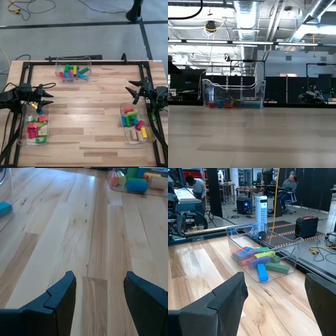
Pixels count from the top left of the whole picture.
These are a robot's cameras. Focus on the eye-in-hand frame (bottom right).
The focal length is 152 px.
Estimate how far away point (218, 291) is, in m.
0.074
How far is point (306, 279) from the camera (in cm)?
10.3
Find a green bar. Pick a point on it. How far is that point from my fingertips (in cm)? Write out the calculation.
Where the fingertips would meet: at (277, 277), depth ≈ 10.9 cm
Green bar: at (276, 267), depth ≈ 48.4 cm
Forward = object depth - fingertip depth = 48.4 - 10.9 = 37.5 cm
Right of the fingertips ≈ 3.6 cm
Down from the fingertips ≈ 2.9 cm
Distance = sqrt(forward^2 + right^2 + down^2) = sqrt(37.5^2 + 3.6^2 + 2.9^2) = 37.8 cm
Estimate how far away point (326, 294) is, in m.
0.077
